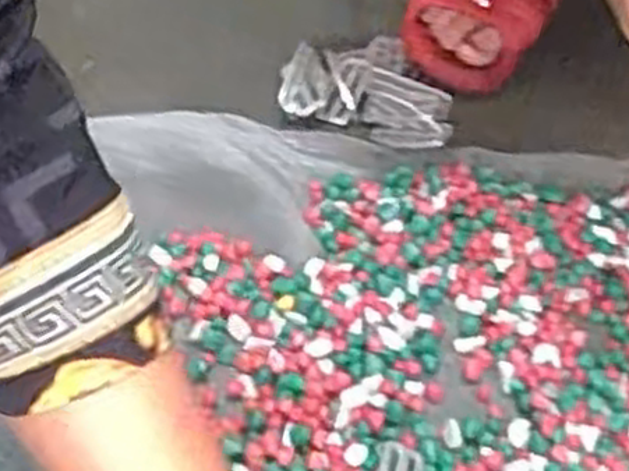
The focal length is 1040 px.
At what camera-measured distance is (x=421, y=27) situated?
743 millimetres

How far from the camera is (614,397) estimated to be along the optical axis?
1.911 feet

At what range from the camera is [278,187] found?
2.125 feet

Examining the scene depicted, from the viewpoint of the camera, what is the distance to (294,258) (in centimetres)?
61.5

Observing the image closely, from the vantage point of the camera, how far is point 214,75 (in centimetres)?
83.0

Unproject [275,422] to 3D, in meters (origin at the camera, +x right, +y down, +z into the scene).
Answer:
(-0.020, 0.098, 0.551)

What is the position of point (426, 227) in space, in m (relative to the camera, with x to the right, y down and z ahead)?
(0.070, -0.005, 0.645)

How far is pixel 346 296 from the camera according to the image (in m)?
0.601

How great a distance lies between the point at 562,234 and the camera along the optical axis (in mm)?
639

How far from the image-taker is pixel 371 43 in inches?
29.75

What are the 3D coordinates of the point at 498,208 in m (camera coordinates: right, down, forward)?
(0.116, -0.017, 0.651)

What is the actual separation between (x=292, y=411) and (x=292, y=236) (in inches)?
4.67

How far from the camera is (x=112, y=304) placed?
1.074 feet
